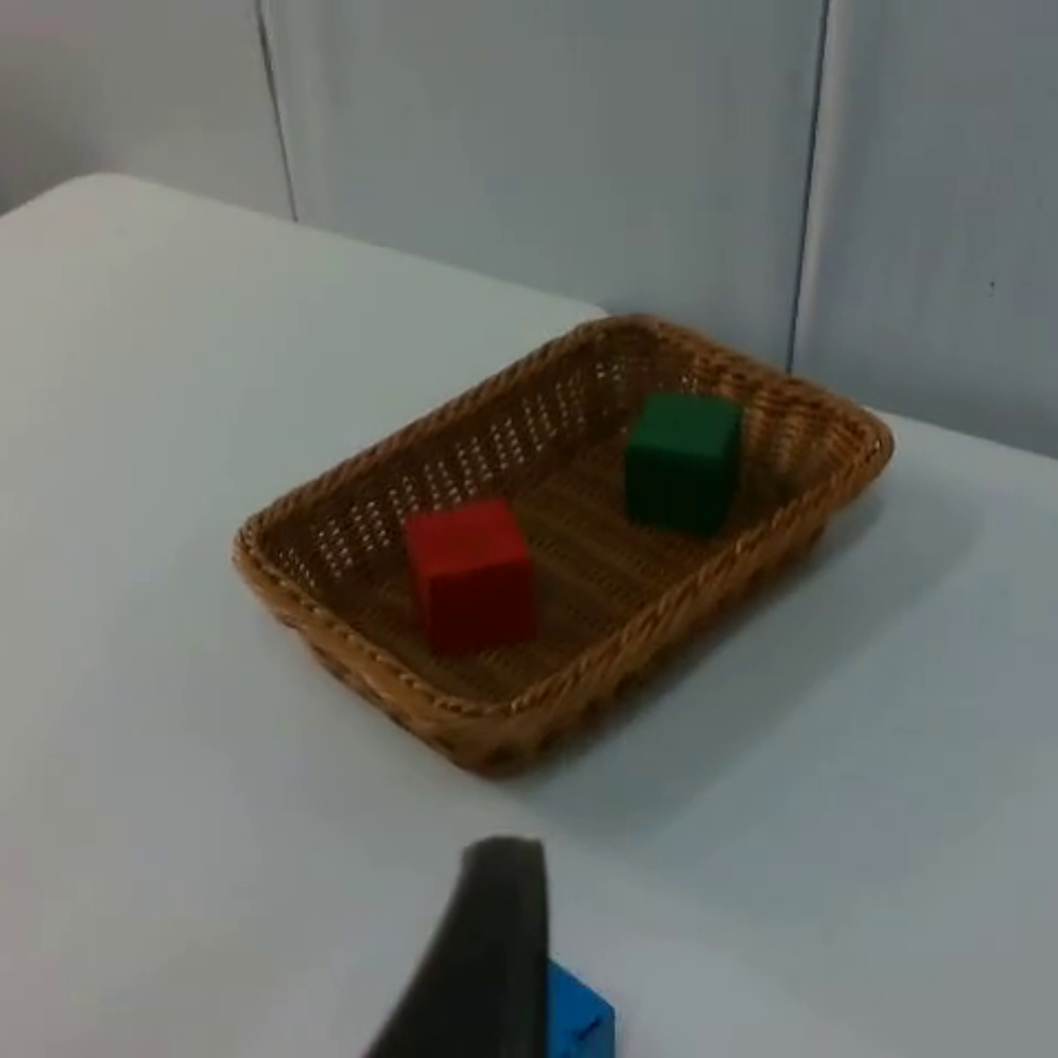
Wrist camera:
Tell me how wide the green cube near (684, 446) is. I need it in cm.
5.7 cm
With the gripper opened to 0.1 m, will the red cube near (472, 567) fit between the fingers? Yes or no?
yes
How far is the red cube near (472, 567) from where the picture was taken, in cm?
60.0 cm
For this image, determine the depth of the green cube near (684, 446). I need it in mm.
660 mm
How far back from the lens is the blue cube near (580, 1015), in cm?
44.6 cm
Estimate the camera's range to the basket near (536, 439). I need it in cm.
73.0 cm
